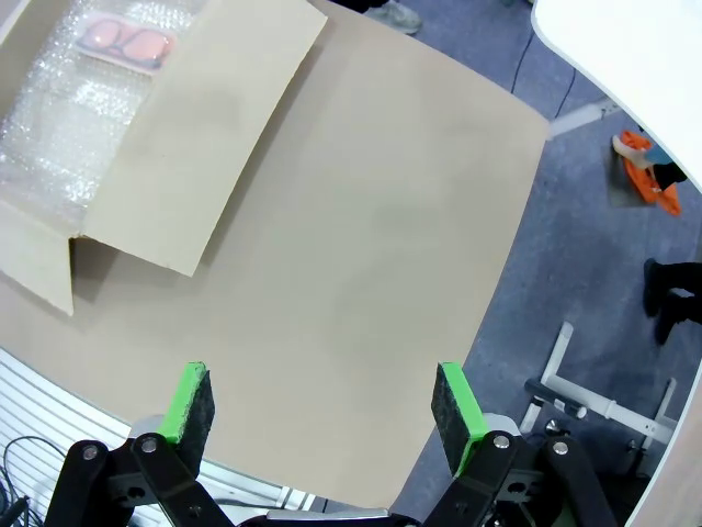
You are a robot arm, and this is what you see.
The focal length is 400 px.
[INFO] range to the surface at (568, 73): 59.7 inches
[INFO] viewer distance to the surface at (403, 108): 18.2 inches
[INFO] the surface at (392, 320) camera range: 18.6 inches
